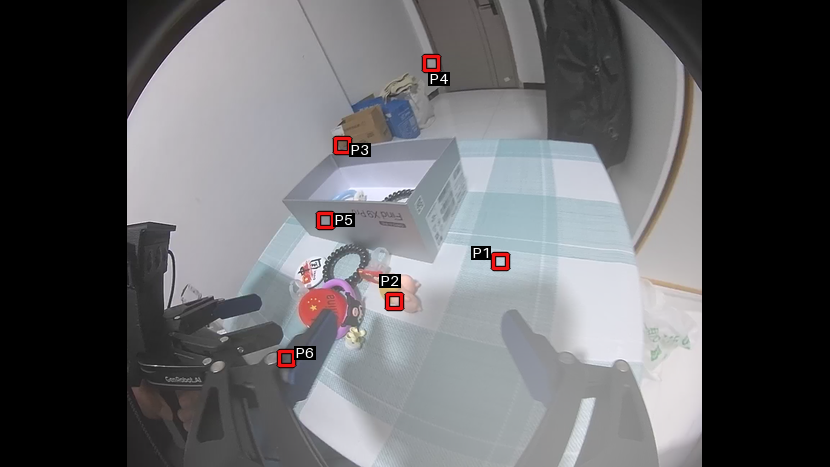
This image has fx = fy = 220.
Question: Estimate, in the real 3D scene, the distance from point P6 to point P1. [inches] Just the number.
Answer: 5.9

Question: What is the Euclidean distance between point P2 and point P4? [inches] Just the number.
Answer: 104.5

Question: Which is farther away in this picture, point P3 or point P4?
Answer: point P4

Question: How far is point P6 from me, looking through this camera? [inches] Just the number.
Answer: 2.4

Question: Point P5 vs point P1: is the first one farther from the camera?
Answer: yes

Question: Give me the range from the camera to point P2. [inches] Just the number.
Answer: 5.9

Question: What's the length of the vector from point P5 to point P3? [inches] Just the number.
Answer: 42.5

